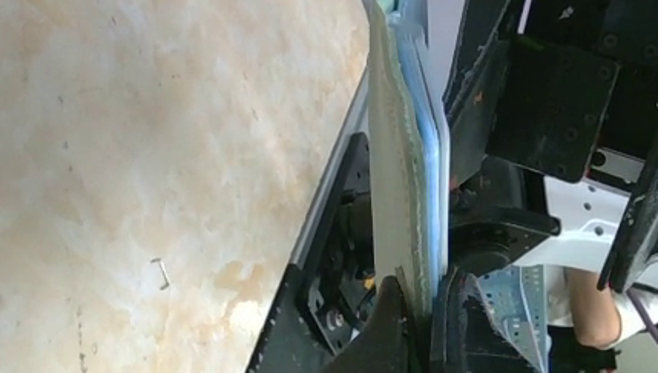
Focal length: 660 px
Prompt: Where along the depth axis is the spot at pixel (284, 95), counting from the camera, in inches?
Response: 18.3 inches from the camera.

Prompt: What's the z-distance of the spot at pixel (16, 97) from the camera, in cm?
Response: The spot at pixel (16, 97) sits about 25.5 centimeters away.

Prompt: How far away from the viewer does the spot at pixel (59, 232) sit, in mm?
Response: 263 millimeters or so.

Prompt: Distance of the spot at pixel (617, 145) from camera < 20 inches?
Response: yes

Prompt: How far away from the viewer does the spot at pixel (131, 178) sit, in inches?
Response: Depth: 12.0 inches.

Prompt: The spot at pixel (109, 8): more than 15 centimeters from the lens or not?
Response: yes

